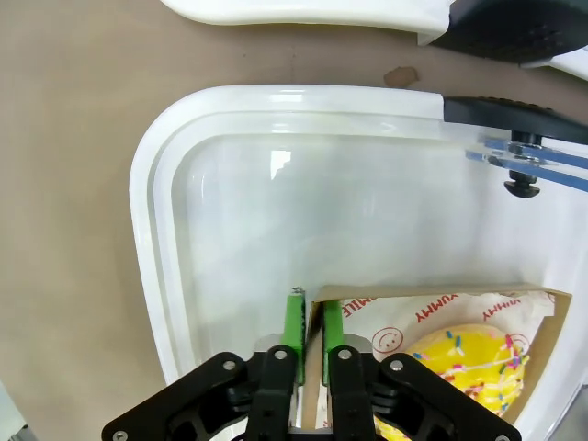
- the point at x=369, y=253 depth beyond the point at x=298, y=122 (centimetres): 3
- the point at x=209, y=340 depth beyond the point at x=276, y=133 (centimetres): 4
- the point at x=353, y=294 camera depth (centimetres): 16
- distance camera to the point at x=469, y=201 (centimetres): 15
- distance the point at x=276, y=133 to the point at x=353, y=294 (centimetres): 9
